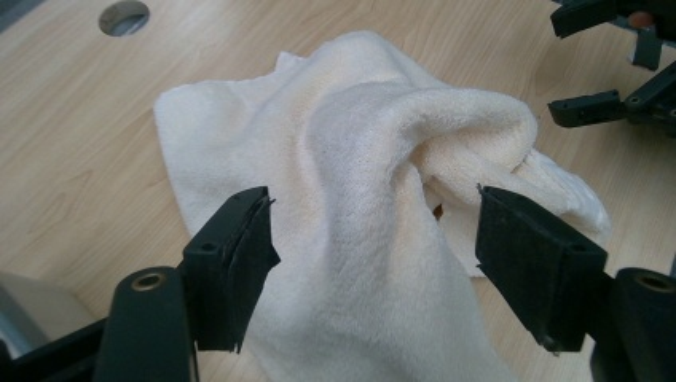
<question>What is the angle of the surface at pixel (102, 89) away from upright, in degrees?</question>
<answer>Around 90°.</answer>
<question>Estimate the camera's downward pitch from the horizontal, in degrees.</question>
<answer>Around 68°.</answer>
